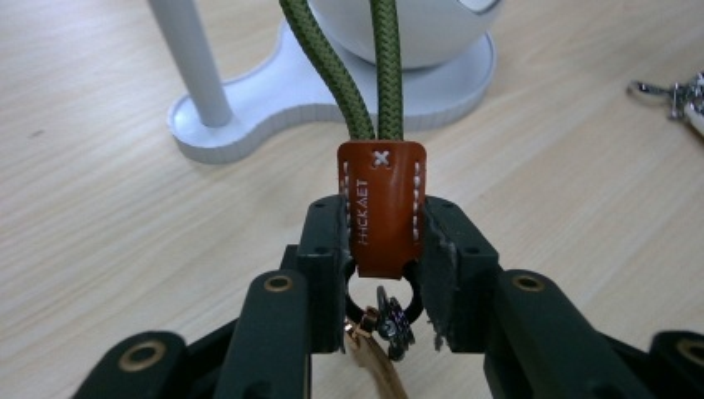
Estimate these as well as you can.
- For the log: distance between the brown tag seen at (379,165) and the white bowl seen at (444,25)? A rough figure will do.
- They're about 14 centimetres apart.
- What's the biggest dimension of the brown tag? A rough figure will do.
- About 4 centimetres.
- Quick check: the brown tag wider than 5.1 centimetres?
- No.
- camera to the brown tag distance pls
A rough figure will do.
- The depth is 10 centimetres.
